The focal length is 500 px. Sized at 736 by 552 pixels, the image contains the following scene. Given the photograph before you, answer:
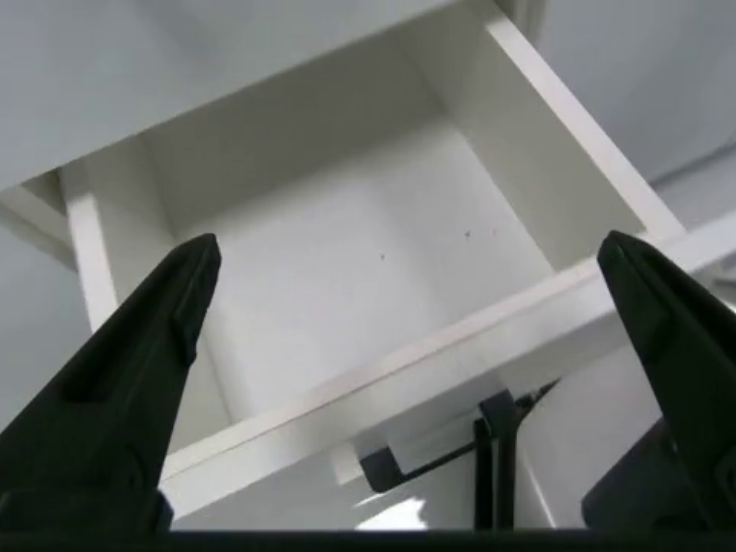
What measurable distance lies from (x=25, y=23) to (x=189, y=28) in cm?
7.1

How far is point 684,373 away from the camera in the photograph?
9.3 centimetres

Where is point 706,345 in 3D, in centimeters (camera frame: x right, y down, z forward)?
(5.9, 1.2, 8.6)

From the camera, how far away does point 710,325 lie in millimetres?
92

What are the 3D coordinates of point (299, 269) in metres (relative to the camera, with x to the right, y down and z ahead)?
(-0.059, -0.005, 0.443)

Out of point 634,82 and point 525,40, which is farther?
point 634,82

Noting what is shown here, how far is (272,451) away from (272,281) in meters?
0.236

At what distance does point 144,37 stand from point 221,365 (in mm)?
250

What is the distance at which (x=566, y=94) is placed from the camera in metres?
0.317

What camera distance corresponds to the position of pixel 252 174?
484mm

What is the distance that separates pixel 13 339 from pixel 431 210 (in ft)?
1.171

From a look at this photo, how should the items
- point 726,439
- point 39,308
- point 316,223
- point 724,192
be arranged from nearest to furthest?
1. point 726,439
2. point 39,308
3. point 316,223
4. point 724,192

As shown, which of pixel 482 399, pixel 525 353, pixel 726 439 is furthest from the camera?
pixel 482 399

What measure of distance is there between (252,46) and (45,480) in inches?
10.58

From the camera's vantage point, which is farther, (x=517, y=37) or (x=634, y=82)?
(x=634, y=82)

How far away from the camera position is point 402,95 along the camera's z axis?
49.7 centimetres

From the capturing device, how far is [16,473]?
0.217ft

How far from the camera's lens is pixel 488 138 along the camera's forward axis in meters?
0.425

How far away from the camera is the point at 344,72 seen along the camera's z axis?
1.690 ft

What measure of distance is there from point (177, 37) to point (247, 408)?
26.9 centimetres

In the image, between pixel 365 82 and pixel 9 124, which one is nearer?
pixel 9 124

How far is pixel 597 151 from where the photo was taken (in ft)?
0.984

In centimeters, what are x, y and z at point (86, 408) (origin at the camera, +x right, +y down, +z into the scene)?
(-4.3, 2.0, 7.7)
